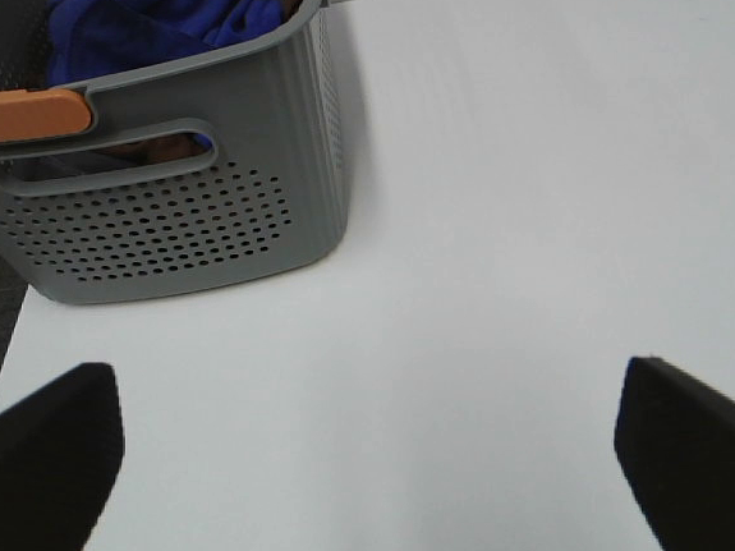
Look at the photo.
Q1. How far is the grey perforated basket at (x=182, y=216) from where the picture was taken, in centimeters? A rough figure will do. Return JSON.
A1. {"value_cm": 38}

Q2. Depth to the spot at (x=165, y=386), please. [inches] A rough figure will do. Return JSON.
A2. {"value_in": 16}

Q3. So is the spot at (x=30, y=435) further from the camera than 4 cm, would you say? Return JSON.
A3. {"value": true}

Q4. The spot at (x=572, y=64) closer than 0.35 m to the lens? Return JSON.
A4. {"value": false}

